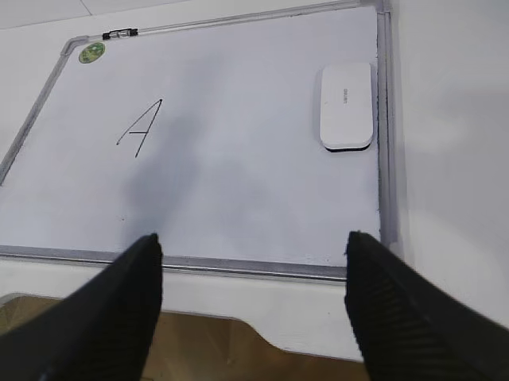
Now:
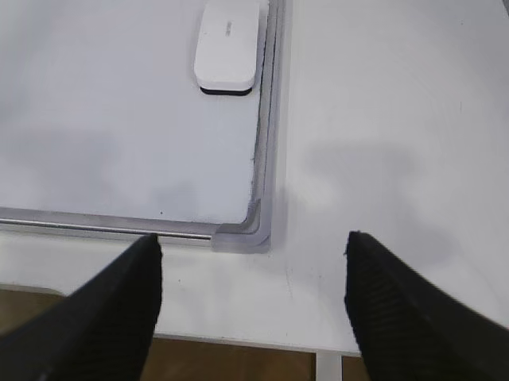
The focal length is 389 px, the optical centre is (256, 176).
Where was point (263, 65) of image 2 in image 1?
[378, 119]
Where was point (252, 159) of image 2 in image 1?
[378, 210]
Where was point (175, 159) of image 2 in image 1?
[312, 212]
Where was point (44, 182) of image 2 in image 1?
[220, 237]
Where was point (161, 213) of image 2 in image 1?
[307, 258]
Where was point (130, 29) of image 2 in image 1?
[262, 100]
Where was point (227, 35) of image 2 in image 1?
[345, 102]
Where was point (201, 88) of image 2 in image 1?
[326, 148]
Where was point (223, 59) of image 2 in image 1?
[344, 123]
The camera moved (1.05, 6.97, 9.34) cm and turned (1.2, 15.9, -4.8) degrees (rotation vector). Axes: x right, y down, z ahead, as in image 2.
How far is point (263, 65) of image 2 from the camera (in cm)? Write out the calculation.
Match in image 1: (378, 119)
Lens distortion: small
With the camera's turn undone = (378, 119) rotated by (-1.2, -15.9, 4.8) degrees = (270, 135)
Parallax in y = 135 - 65 = 70 px
Pixels from centre = 135 - 176 = -41 px
Depth = (focal length × move down - pixels from centre × move ahead) / parallax = (389 × 6.97 - (-41) × 9.34) / 70 = (2711.33 - (-382.94)) / 70 = 3094.27 / 70 = 44.2 cm
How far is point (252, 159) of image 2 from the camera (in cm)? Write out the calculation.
Match in image 1: (378, 210)
Lens distortion: small
With the camera's turn undone = (378, 210) rotated by (-1.2, -15.9, 4.8) degrees = (263, 222)
Parallax in y = 222 - 159 = 63 px
Pixels from centre = 222 - 176 = 46 px
Depth = (focal length × move down - pixels from centre × move ahead) / parallax = (389 × 6.97 - 46 × 9.34) / 63 = (2711.33 - 429.64) / 63 = 2281.69 / 63 = 36.2 cm
